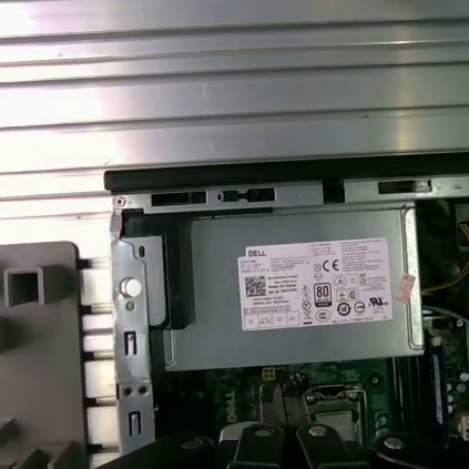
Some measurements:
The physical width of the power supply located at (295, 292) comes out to 10.9 cm.
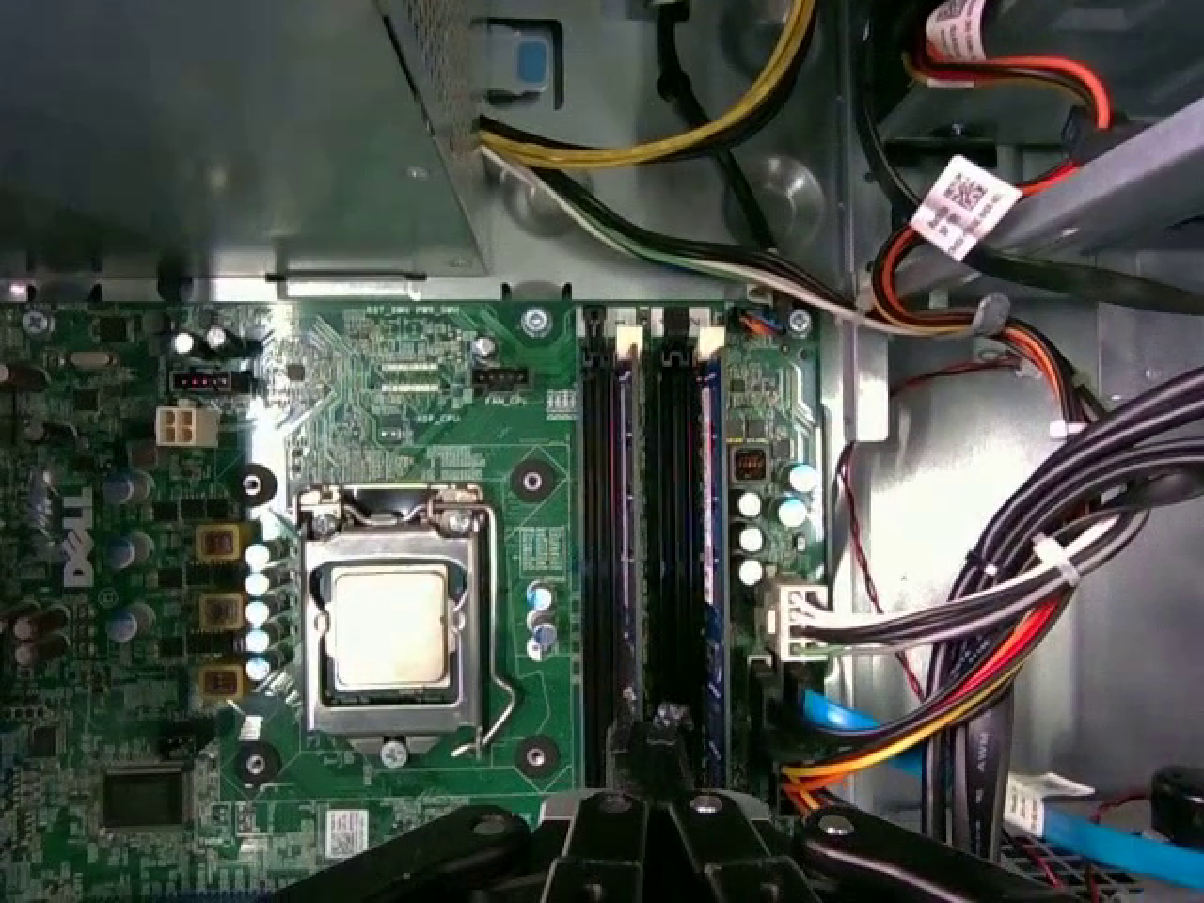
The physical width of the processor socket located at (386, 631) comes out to 3.0 cm.
